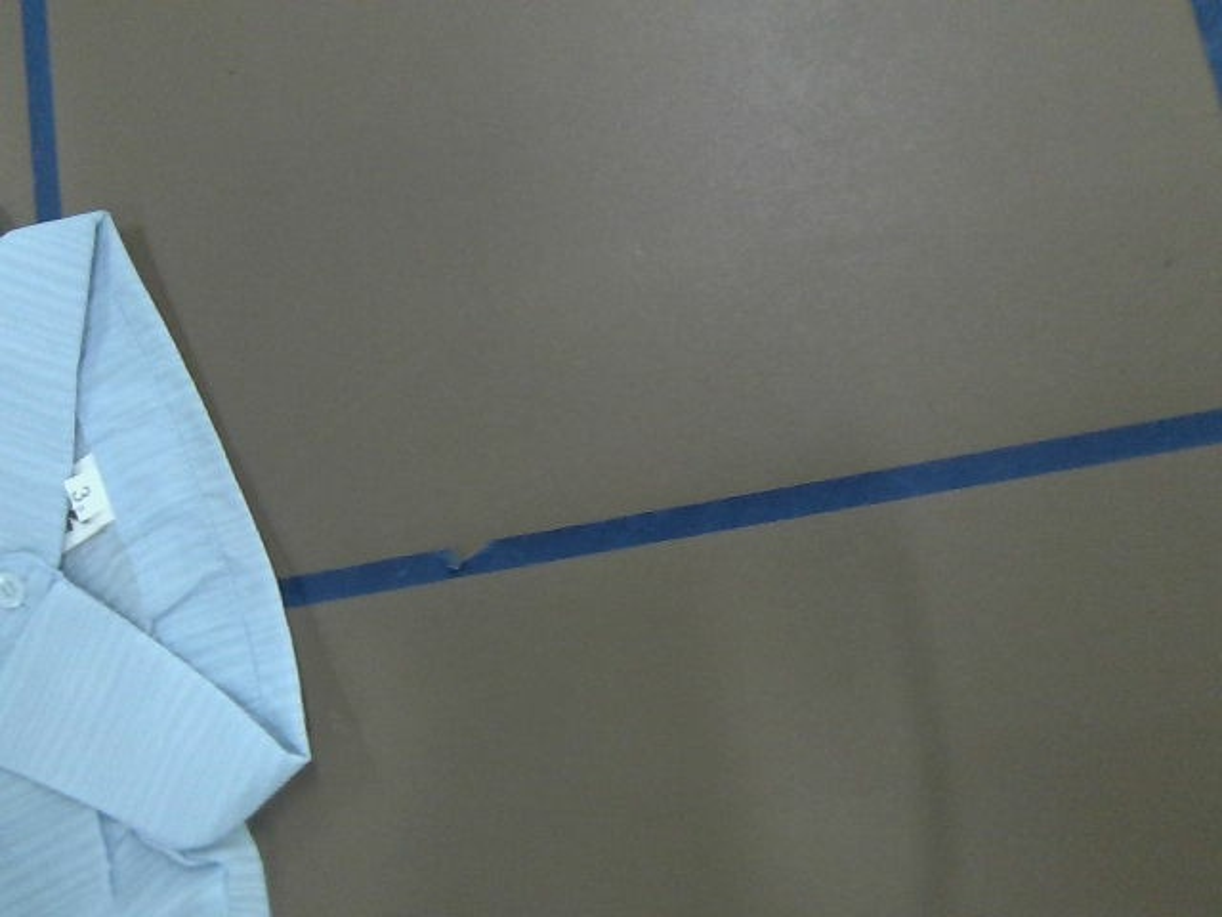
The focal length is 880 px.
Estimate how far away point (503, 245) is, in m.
0.294
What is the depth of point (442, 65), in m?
0.306
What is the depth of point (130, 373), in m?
0.299
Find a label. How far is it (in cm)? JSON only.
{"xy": [90, 514], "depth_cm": 29.3}
